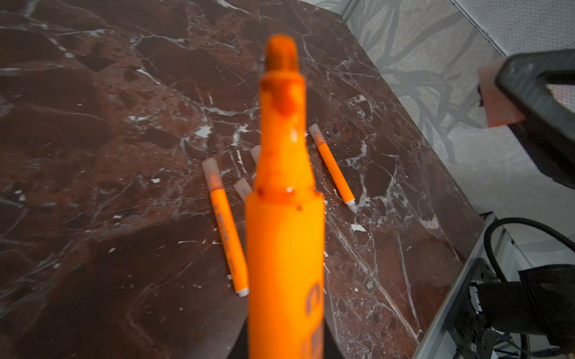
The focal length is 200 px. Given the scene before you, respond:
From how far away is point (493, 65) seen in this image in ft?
0.383

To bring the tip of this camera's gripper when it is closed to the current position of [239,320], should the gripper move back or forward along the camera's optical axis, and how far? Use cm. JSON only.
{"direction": "back", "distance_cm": 2.1}

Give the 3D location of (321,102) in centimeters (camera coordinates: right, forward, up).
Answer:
(6.8, 39.2, 13.8)

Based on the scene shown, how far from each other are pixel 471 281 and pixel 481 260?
78mm

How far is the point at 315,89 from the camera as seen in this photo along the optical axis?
1.314 ft

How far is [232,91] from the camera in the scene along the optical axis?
29.7 centimetres

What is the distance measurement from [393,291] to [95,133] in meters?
0.385

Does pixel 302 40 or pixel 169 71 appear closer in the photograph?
pixel 169 71

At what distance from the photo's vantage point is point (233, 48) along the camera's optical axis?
340 millimetres

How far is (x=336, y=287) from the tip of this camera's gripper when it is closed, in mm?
169

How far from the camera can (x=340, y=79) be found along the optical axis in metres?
0.467

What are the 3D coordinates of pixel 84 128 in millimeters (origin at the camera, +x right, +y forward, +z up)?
(-191, 190, 44)

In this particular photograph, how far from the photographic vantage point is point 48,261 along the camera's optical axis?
0.145 metres

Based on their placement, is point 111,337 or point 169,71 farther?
point 169,71

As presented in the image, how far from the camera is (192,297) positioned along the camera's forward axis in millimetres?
173

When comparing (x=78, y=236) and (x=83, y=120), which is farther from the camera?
(x=83, y=120)

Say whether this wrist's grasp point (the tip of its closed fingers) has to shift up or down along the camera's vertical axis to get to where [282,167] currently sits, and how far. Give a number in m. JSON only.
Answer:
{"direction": "up", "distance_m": 0.054}

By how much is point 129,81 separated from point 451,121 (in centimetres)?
71.9

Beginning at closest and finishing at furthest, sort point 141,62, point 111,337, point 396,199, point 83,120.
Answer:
point 111,337, point 83,120, point 141,62, point 396,199

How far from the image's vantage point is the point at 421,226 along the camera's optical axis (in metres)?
0.367

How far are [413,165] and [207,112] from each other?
433mm

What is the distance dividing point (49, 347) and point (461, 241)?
0.579 m

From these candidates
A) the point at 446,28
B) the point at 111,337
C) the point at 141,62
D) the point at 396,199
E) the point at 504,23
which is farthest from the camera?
the point at 446,28

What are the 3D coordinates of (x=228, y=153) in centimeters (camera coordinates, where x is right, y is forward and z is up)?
(-7.2, 25.0, 2.9)

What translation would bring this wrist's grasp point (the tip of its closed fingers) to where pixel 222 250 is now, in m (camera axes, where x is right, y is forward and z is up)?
(-0.062, 0.105, -0.016)

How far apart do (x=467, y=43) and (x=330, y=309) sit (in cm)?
71.0

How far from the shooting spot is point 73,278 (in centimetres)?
14.7
